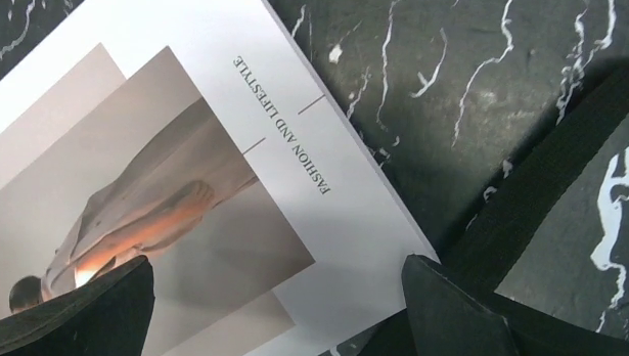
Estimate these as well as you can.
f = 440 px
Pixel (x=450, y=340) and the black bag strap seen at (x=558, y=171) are 9.8 centimeters apart.
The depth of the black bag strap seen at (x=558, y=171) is 17.4 centimeters.
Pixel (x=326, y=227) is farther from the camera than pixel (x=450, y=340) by 4.8 centimeters.
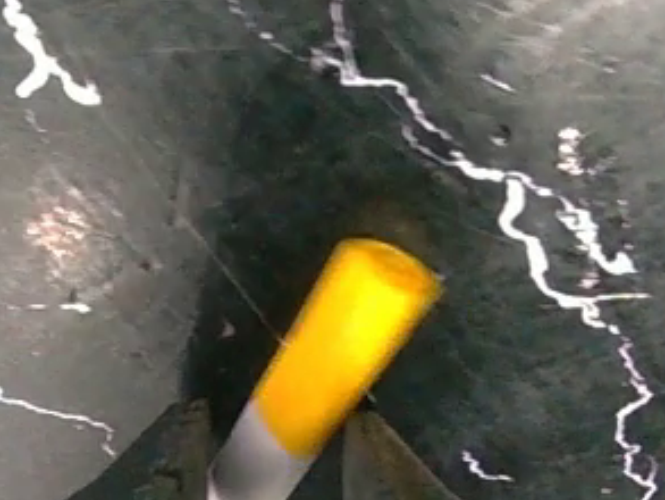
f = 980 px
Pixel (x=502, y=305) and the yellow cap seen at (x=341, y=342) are 2.4 centimeters apart.
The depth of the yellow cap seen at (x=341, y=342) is 13.0 centimeters.
